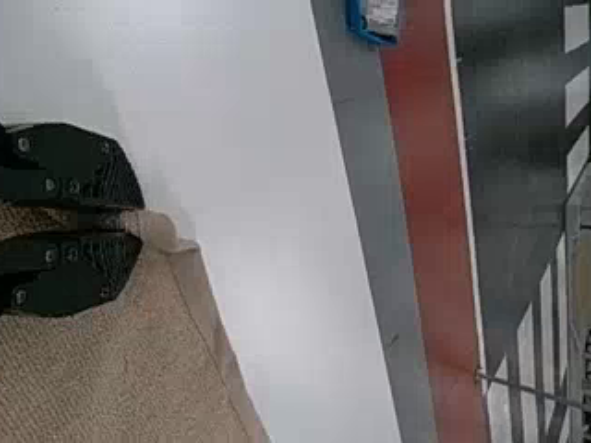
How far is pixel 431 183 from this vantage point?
2.400 m

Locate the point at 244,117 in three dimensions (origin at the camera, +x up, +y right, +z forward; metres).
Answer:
(0.067, -0.033, 0.253)

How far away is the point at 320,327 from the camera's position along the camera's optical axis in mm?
324

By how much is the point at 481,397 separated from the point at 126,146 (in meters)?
3.725

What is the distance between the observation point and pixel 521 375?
4131 millimetres

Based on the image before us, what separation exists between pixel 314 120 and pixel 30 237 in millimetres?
213

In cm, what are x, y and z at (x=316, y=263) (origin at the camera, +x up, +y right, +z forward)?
(-3.2, 1.6, 31.5)

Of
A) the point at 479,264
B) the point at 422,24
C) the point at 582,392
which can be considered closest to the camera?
the point at 422,24

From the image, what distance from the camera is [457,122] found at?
2663 millimetres

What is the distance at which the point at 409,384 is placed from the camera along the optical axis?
227.8 cm

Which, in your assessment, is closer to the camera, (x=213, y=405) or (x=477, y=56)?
(x=213, y=405)

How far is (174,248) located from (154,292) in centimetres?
2.6

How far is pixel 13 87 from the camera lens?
0.161 metres

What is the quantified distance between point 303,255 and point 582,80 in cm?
768.7

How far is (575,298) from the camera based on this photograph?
5948 millimetres

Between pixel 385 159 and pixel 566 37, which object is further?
pixel 566 37

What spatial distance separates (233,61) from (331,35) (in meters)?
1.552

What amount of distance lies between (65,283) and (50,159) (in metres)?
0.045

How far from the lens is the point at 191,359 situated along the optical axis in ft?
0.758

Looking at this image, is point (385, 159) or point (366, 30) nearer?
point (366, 30)

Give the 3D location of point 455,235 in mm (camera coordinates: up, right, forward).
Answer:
(-92, 1057, 2702)

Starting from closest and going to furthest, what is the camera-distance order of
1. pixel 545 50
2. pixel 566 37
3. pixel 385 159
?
pixel 385 159
pixel 545 50
pixel 566 37

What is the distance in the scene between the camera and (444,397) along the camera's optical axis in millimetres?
2673
